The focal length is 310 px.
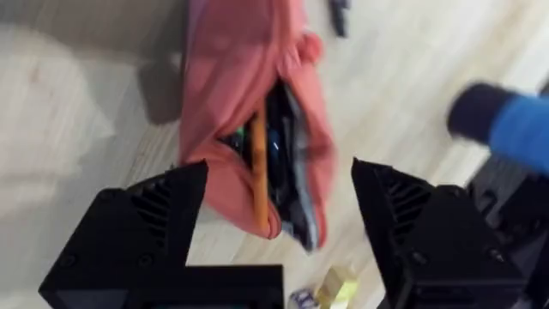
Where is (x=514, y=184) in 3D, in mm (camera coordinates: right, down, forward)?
(1835, 265, 2436)

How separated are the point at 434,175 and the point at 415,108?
0.410ft

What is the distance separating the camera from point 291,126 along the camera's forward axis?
0.205 metres

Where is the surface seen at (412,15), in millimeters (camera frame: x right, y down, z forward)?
(127, -127, 296)

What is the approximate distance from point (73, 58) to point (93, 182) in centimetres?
9.5

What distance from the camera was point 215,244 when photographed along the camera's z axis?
32.3 centimetres

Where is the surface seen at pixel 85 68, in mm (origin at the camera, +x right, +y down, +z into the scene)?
(-129, -55, 209)

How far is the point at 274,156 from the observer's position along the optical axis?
0.712 feet

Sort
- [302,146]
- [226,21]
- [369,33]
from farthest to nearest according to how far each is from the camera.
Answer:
[369,33], [302,146], [226,21]

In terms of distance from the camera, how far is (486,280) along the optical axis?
101 mm

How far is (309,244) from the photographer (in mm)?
259

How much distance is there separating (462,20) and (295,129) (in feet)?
0.814

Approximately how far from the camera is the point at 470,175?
1.535 ft

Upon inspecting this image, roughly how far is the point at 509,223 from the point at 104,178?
2.740 metres

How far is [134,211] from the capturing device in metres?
0.132

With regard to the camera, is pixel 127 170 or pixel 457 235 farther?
pixel 127 170

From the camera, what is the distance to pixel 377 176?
16.2cm

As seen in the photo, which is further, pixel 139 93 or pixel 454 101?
pixel 454 101

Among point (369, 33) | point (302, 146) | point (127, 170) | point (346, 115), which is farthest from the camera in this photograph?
point (346, 115)

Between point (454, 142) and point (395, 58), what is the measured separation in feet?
0.571

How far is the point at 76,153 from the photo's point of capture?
0.758ft

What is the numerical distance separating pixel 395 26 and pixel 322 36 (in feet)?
0.258

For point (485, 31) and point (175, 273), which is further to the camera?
point (485, 31)
